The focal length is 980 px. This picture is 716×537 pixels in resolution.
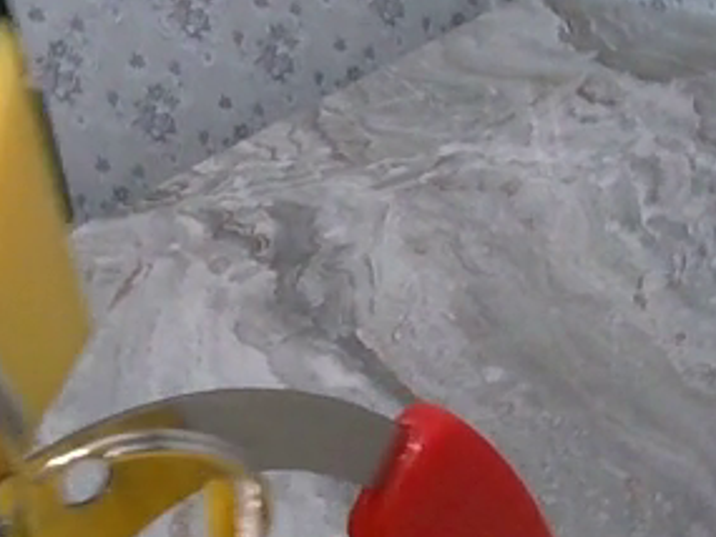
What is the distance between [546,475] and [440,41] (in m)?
0.494

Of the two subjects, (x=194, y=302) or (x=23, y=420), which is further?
(x=194, y=302)

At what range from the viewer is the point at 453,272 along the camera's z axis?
0.552m

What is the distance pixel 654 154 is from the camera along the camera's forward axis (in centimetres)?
60.0

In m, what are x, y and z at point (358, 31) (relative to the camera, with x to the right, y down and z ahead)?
(-0.001, -0.206, 0.857)

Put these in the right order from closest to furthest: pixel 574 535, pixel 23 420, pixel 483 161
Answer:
pixel 23 420 < pixel 574 535 < pixel 483 161

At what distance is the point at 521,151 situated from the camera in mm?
643

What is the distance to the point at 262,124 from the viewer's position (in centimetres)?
83.7

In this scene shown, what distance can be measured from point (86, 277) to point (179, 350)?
0.132 metres

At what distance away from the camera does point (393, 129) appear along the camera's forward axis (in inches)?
28.07

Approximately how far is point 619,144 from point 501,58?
0.586 feet

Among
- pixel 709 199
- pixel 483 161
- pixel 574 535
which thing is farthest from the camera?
pixel 483 161

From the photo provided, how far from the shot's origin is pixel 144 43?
0.753 m

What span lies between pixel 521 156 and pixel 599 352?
0.199 m

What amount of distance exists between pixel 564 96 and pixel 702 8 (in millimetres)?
166

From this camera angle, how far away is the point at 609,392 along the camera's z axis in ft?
1.472

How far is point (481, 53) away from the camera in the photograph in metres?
0.786

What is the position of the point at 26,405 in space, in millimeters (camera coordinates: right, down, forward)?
(-27, 11, 77)

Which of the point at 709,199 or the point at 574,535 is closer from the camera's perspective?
the point at 574,535

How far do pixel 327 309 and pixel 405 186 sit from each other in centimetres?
12.9

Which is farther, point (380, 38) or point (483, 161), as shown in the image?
point (380, 38)

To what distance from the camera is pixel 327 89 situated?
0.860 m

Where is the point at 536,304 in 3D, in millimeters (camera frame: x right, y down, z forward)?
(89, 18, 511)
